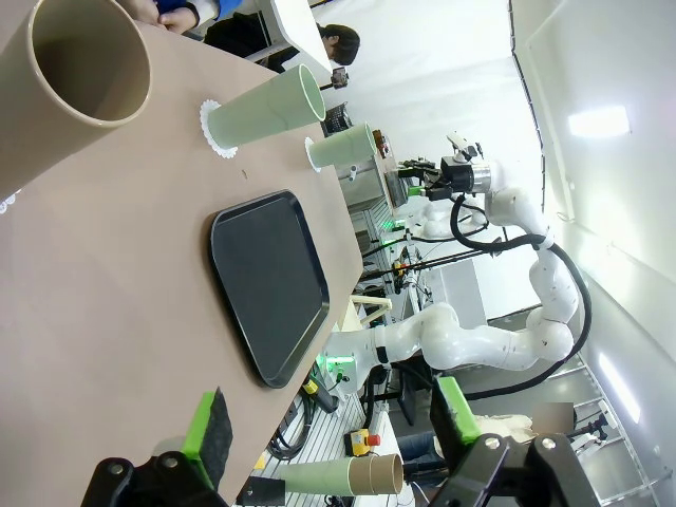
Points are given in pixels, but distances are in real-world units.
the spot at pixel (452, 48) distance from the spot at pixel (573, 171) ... 1.73 metres.
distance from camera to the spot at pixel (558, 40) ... 2.56 metres.
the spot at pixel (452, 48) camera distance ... 2.61 metres.
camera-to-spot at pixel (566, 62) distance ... 2.59 metres.
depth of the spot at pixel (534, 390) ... 3.43 metres.
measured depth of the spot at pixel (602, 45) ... 1.95 metres.
